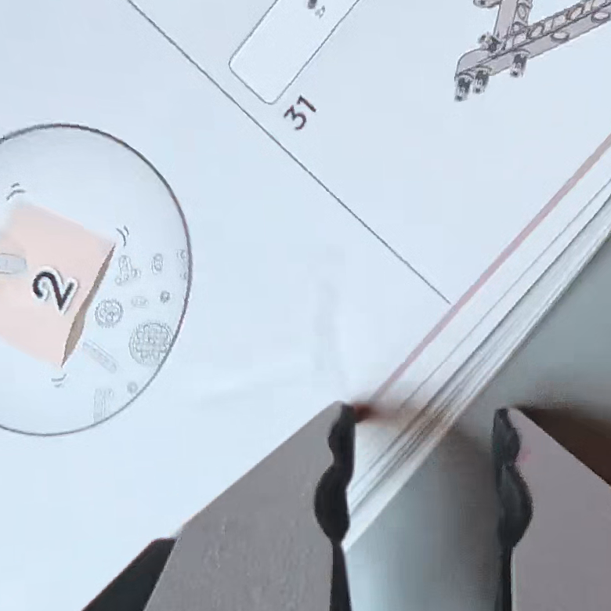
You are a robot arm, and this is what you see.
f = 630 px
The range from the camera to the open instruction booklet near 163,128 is 19.5 cm.
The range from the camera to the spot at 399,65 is 17.4 cm.
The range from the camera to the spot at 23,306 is 19.8 cm.
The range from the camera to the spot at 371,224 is 16.7 cm.
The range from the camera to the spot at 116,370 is 18.2 cm.
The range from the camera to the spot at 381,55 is 17.6 cm.
